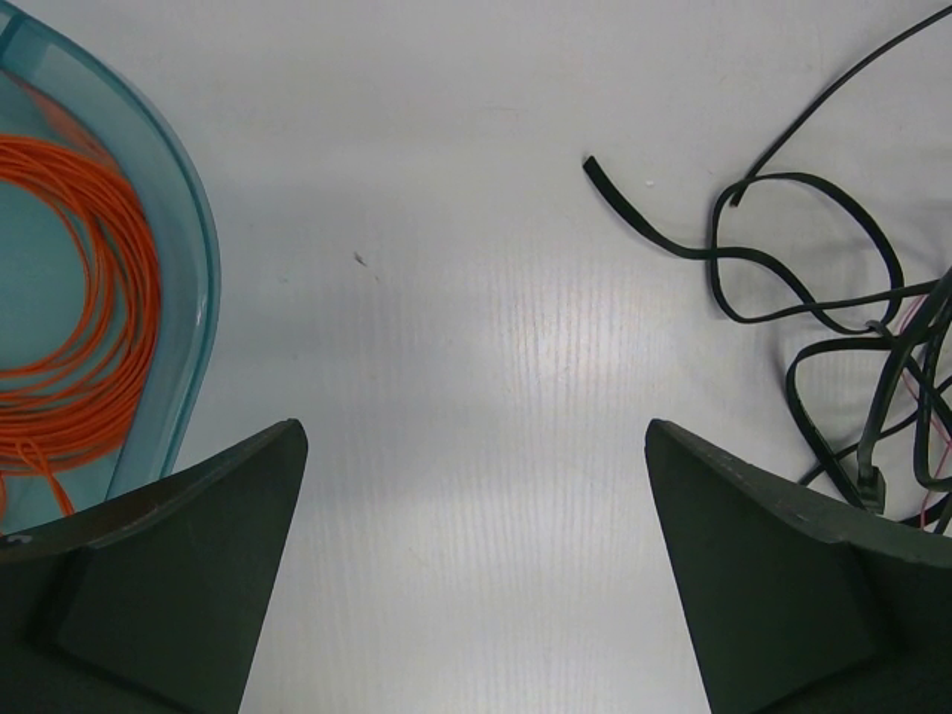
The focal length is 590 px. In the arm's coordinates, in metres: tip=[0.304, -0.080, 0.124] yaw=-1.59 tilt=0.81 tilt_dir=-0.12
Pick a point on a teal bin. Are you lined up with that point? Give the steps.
Teal bin: at (61, 95)
Where the gripper would land if lowered vertically: (448, 384)
Error right in the picture: about -0.112 m
Error up in the picture: about 0.092 m
Picture right, in the arm's axes = (cos(yaw), sin(yaw)) = (cos(-1.59), sin(-1.59)) = (-0.019, -1.000)
Picture up, in the arm's axes = (-sin(yaw), cos(yaw)) = (1.000, -0.019)
Move = error right * picture right + error up * picture up = -0.112 * (-0.019, -1.000) + 0.092 * (1.000, -0.019) = (0.094, 0.110) m
New position = tip + move = (0.304, -0.080) + (0.094, 0.110) = (0.398, 0.030) m
Distance to move = sqrt(0.094^2 + 0.110^2) = 0.145 m
Lined up (within 0.02 m)? 0.145 >= 0.02, so no
